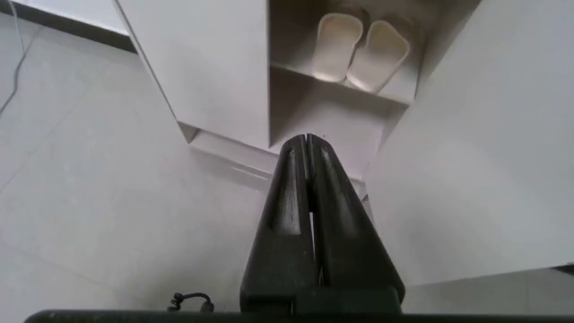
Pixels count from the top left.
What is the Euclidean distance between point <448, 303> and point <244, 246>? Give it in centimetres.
53.0 cm

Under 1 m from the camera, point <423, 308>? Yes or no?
yes

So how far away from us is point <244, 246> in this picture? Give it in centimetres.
76.8 cm

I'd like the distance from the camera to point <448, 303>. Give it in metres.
0.718 m

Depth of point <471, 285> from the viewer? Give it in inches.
28.6 in

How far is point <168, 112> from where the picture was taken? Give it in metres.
0.955 m

